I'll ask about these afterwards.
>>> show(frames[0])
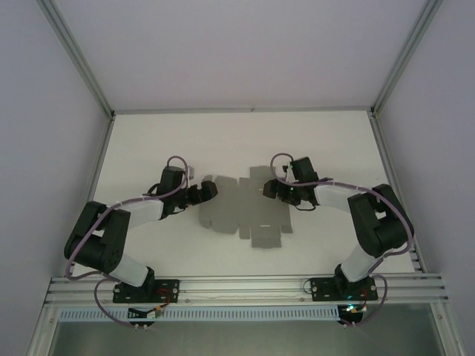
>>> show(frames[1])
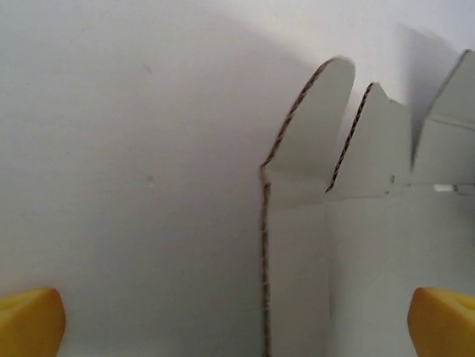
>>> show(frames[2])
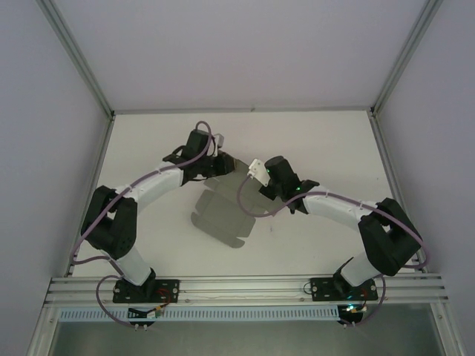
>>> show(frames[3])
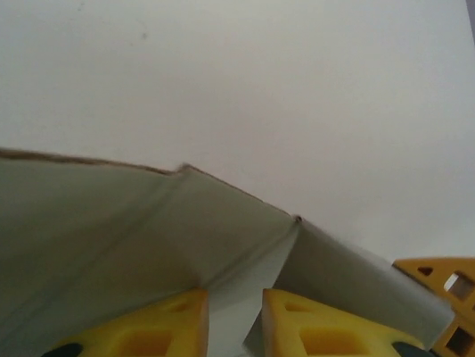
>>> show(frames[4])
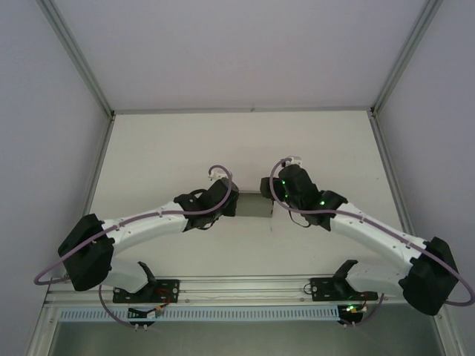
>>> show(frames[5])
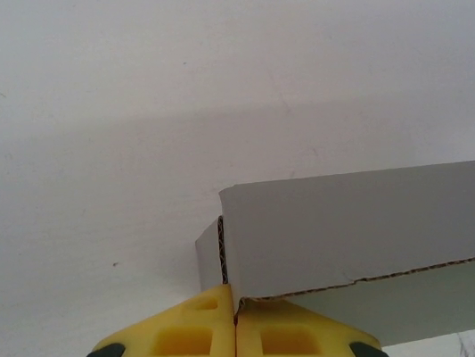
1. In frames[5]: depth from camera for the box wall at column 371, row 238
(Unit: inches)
It's 3.6 inches away.
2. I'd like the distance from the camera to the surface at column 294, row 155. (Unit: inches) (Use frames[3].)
11.1 inches or so.
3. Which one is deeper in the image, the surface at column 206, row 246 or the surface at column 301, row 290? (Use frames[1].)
My answer is the surface at column 301, row 290.
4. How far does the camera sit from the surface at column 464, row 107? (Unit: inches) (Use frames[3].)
Somewhere near 18.6 inches.
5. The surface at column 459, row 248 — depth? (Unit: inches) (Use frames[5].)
I'd estimate 3.7 inches.
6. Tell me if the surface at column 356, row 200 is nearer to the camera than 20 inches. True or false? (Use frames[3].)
True
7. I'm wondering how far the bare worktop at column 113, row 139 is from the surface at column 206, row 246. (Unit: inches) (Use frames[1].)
My estimate is 1.9 inches.
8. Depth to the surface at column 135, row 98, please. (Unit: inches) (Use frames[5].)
8.1 inches or so.
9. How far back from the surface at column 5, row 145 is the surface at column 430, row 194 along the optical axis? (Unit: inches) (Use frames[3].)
Estimated 8.9 inches.
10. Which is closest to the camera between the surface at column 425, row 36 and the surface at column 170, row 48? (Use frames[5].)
The nearer one is the surface at column 170, row 48.
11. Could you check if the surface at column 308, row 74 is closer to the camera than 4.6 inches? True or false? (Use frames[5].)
False
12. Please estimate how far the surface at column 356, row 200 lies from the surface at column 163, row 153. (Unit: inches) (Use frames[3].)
It's about 7.5 inches.
